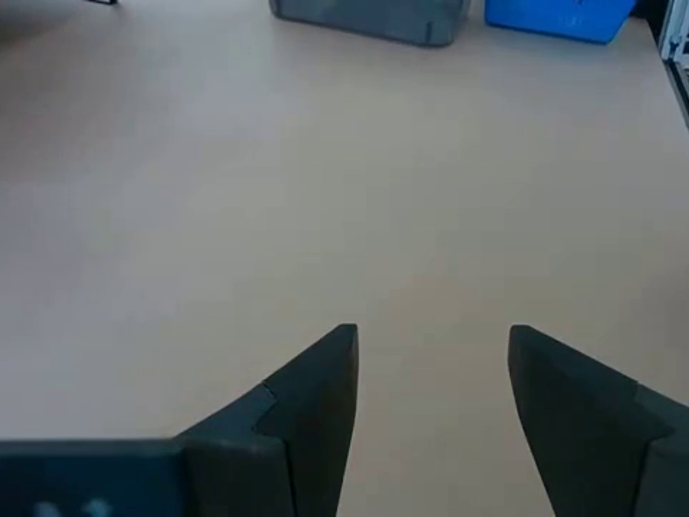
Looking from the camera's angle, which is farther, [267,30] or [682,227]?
[267,30]

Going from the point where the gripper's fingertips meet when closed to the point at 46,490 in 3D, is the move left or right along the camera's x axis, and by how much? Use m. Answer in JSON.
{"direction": "left", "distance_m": 0.044}

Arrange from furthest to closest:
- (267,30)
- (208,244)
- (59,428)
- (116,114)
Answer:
1. (267,30)
2. (116,114)
3. (208,244)
4. (59,428)

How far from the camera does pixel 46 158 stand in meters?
0.303

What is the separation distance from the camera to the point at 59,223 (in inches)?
10.37

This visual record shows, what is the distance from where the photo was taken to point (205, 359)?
8.22 inches

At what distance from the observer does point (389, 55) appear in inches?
18.12

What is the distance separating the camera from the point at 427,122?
14.55 inches

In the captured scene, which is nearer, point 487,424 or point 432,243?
point 487,424

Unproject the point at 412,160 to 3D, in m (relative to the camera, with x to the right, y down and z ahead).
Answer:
(0.049, -0.070, 0.330)

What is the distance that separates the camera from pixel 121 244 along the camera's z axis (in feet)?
0.836

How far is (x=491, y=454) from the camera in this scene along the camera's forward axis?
18.3 centimetres

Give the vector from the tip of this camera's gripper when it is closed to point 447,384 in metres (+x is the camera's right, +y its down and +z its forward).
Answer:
(0.025, 0.036, 0.098)

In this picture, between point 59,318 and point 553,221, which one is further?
point 553,221

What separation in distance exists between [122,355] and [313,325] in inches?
3.23

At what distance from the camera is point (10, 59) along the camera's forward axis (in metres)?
0.388

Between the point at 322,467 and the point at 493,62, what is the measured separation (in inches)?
18.76

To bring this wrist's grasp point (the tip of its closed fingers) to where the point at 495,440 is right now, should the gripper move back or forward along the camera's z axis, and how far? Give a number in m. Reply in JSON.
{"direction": "forward", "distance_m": 0.080}

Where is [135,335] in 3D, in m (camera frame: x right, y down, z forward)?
(-0.092, 0.034, 0.215)

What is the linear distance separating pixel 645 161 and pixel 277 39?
1.152ft

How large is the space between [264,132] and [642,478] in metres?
0.325

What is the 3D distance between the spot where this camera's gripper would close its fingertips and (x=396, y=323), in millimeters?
121

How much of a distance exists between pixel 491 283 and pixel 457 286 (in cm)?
2.0

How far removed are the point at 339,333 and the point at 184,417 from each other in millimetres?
118

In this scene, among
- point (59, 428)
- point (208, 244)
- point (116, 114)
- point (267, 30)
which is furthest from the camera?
point (267, 30)

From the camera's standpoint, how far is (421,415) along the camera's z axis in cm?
19.4

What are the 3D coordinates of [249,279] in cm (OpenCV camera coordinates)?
(-4.8, 1.1, 24.3)
